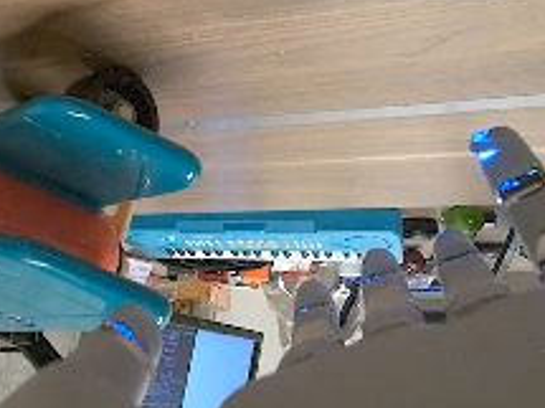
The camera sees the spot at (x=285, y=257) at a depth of 90.4 cm.
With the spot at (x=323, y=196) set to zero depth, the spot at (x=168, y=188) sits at -30.7 cm.
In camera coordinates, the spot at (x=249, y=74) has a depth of 36.3 cm.
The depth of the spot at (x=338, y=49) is 32.8 cm.
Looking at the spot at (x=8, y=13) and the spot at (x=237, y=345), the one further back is the spot at (x=237, y=345).
